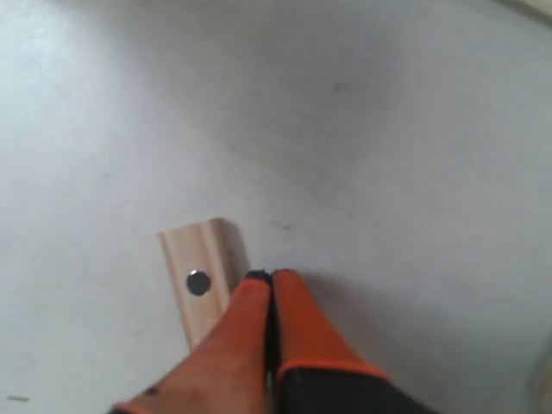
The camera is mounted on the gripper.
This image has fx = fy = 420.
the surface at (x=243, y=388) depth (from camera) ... 6.4 cm.
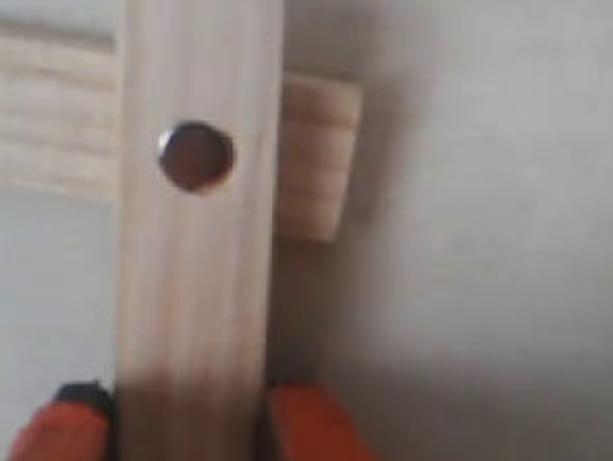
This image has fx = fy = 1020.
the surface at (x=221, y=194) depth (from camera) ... 10.1 cm.
